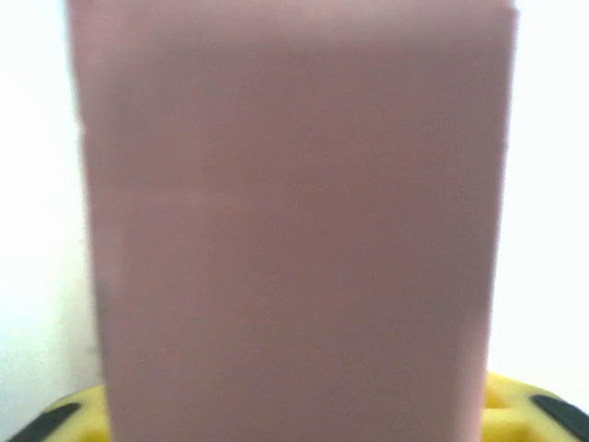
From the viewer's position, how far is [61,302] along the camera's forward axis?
8.8 centimetres

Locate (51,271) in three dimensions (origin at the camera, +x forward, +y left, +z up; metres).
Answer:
(0.086, 0.059, -0.012)

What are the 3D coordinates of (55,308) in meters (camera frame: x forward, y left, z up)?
(0.088, 0.059, -0.022)

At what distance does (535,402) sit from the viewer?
62mm

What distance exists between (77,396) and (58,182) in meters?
0.048

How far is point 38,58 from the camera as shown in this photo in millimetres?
79

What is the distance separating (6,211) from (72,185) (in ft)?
0.047

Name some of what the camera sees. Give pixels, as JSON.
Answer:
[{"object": "paper box", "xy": [294, 212]}]

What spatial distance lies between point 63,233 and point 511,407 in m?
0.101

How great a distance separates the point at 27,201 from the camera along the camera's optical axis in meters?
0.081

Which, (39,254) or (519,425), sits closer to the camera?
(519,425)

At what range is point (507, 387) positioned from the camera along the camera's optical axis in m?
0.067

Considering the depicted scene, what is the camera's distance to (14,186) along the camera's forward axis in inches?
3.08

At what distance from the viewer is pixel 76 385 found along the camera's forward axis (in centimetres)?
9.4

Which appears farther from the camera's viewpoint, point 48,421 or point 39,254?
point 39,254

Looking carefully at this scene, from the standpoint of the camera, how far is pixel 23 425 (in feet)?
0.282
